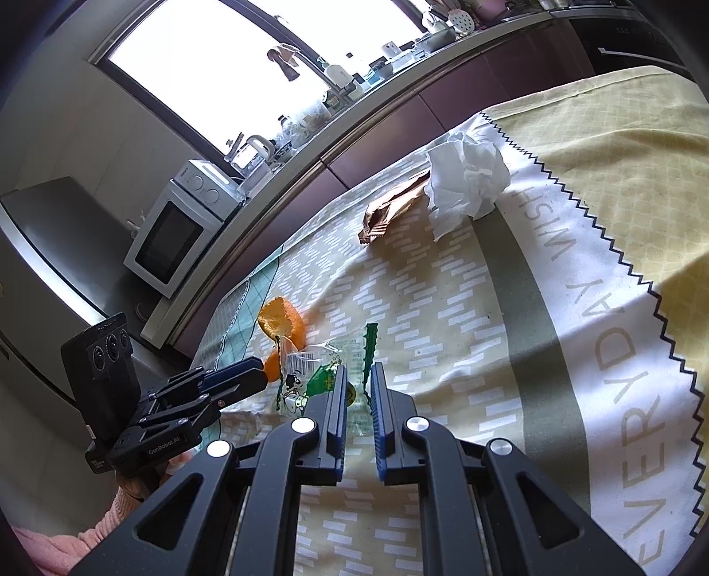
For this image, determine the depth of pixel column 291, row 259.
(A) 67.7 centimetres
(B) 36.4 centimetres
(B) 36.4 centimetres
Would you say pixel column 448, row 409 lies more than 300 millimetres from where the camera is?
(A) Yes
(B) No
(B) No
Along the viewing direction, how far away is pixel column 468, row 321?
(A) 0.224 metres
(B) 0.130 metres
(B) 0.130 metres
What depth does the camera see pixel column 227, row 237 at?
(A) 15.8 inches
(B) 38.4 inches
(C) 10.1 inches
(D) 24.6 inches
(D) 24.6 inches
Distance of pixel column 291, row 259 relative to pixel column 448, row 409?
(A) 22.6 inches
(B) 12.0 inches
(B) 12.0 inches
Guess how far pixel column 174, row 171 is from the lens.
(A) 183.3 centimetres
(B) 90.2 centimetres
(B) 90.2 centimetres
